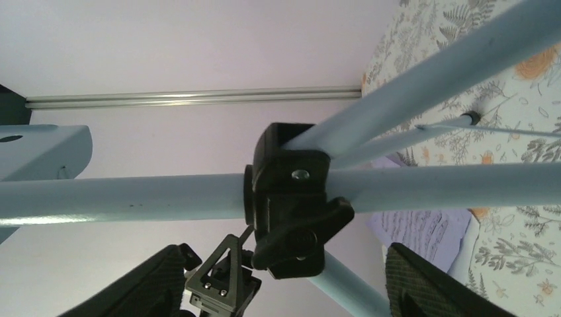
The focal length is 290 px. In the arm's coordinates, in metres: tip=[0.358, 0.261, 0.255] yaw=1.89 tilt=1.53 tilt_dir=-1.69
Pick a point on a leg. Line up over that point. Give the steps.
Leg: pixel (522, 31)
Where the gripper would land: (288, 261)
Offset right in the image ~ 0.029 m
Offset up in the image ~ 0.063 m
Image right, in the arm's axes = (cos(yaw), sin(yaw)) = (cos(1.89), sin(1.89)) = (-0.314, 0.949)
Image up, in the arm's axes = (-sin(yaw), cos(yaw)) = (-0.949, -0.314)
Move = offset right * image right + offset up * image up = 0.029 * (-0.314, 0.949) + 0.063 * (-0.949, -0.314) = (-0.069, 0.008) m
Target = tip + move = (0.358, 0.261) + (-0.069, 0.008) = (0.289, 0.269) m
Length of the move = sqrt((-0.069)**2 + 0.008**2) = 0.069 m
Lined up before moving (within 0.02 m)? 0.069 >= 0.02, so no
